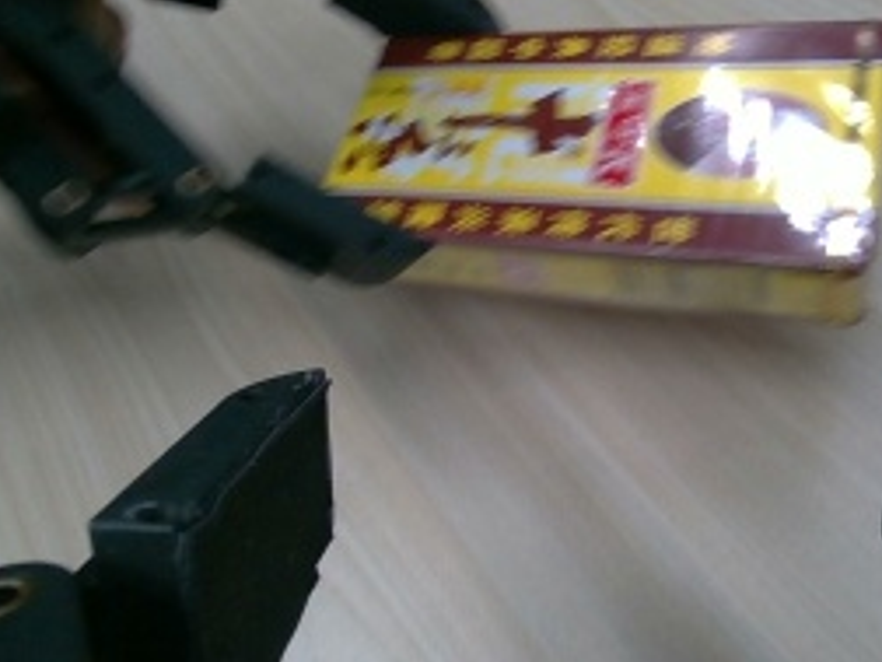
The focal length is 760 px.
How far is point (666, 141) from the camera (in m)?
0.155
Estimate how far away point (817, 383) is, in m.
0.186
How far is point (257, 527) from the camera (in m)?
0.073
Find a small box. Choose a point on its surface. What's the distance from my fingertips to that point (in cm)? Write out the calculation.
Where the fingertips would meet: at (593, 415), depth ≈ 11.2 cm
Small box: at (621, 166), depth ≈ 15.6 cm
Forward = object depth − fingertip depth = 15.6 − 11.2 = 4.4 cm
Right of the fingertips ≈ 0.9 cm
Down from the fingertips ≈ -4.8 cm
Total distance = √(forward² + right² + down²) = √(4.4² + 0.9² + (-4.8)²) = 6.6 cm
